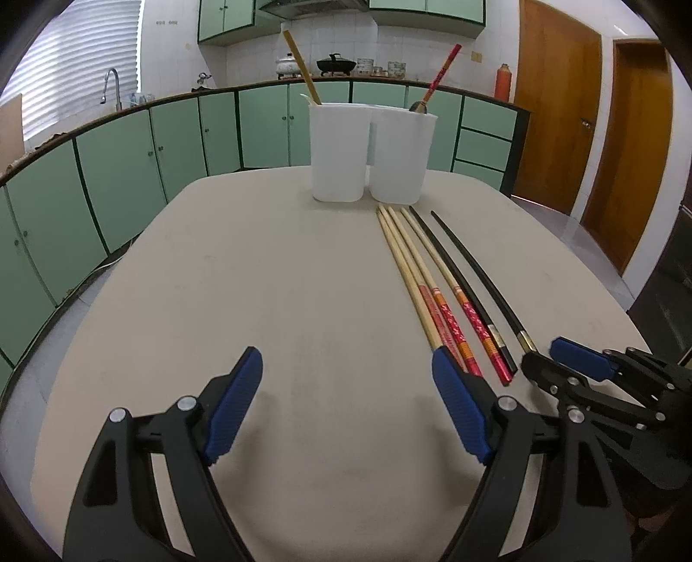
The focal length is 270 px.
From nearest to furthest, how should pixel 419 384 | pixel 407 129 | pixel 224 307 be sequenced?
1. pixel 419 384
2. pixel 224 307
3. pixel 407 129

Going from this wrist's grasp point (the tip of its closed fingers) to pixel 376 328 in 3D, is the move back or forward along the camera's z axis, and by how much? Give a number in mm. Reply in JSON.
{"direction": "forward", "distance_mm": 41}

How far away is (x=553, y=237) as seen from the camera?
0.980ft

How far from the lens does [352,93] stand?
145.4 centimetres

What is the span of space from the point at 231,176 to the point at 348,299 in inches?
14.35

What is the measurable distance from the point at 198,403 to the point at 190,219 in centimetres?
29.4

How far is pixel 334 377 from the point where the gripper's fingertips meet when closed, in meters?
0.023

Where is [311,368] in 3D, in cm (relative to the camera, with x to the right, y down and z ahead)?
(-2.1, 4.9, 14.7)

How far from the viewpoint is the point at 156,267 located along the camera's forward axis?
0.705ft

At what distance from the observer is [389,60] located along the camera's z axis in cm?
160.1

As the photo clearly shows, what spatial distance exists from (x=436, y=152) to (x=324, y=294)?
5.744 ft

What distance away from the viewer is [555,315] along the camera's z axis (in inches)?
7.11

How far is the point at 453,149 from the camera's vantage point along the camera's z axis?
151.7 cm

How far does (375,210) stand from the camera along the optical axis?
0.308 meters

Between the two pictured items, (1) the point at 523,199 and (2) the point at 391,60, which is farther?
(1) the point at 523,199

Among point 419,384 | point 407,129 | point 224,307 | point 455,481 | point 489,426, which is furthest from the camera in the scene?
point 407,129

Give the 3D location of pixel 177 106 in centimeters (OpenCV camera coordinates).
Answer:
(-105.0, -109.2, 111.5)

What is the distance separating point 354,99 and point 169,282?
1.790m

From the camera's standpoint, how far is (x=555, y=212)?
6.212ft

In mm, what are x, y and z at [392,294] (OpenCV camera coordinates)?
(34, 9, 197)

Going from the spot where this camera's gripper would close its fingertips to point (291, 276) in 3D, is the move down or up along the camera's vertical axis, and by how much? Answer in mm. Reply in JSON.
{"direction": "up", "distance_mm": 40}

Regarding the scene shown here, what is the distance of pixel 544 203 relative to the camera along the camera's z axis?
1953mm

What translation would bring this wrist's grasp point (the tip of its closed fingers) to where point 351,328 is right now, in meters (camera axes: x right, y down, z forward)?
(0.003, -0.005, 0.040)

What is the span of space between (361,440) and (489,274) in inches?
7.30

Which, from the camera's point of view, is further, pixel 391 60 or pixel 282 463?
pixel 391 60

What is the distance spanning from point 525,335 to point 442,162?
5.755 ft

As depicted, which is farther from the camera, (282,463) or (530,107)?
(530,107)
